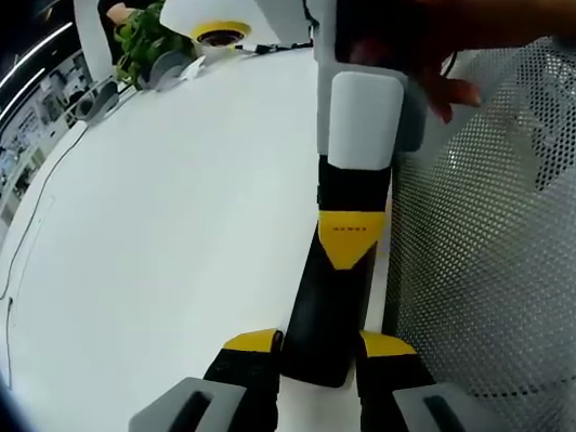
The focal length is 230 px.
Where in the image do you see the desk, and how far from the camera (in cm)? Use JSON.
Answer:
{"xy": [157, 253], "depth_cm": 16.6}

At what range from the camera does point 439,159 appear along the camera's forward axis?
13.2 cm

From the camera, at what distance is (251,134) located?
0.24m

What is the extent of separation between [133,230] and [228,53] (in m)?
0.54

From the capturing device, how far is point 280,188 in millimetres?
186

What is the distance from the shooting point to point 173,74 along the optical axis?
0.41 metres

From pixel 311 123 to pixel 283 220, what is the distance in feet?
0.42

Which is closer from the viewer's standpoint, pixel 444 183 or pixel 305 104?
pixel 444 183

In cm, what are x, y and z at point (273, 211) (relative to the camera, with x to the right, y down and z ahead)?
(-1.1, -0.3, 17.4)

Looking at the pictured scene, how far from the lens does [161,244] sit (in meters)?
0.17

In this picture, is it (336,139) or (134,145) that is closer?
(336,139)

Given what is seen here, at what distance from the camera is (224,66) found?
43.4 centimetres

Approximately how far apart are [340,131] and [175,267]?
15.3 centimetres

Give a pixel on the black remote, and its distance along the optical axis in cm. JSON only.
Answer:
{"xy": [327, 298], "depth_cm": 11.5}

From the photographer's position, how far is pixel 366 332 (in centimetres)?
10.2

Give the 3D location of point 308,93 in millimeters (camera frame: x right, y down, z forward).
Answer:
(23, -170, 286)

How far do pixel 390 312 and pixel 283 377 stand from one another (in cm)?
7.5

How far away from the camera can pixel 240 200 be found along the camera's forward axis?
0.605 ft

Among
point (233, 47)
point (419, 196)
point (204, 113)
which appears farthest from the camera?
point (233, 47)
